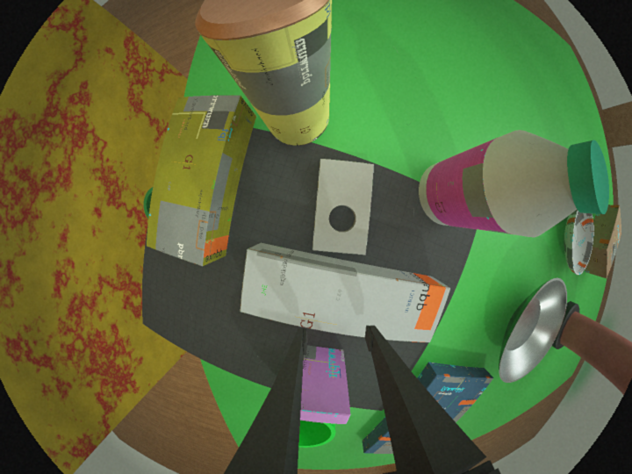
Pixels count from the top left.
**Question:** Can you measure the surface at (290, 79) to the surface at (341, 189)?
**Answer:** 4.0 inches

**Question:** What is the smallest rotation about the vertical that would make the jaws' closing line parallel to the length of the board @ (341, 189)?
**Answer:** 83 degrees

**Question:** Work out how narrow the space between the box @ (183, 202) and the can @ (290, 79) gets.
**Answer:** 0.5 inches

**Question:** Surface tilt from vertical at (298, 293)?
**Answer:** 90 degrees

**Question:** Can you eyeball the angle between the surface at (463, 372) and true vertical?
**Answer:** 1 degree

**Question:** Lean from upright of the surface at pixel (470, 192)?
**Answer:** 0 degrees

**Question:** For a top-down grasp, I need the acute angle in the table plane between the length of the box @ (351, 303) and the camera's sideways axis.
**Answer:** 11 degrees

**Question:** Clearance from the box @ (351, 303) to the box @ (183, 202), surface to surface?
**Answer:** 1.2 inches

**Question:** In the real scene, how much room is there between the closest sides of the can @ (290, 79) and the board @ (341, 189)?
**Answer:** 0.7 inches

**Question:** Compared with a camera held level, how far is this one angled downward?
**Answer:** 83 degrees

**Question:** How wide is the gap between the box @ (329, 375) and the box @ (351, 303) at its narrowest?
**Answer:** 1.5 inches

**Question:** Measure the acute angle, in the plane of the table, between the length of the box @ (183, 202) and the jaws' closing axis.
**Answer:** 76 degrees

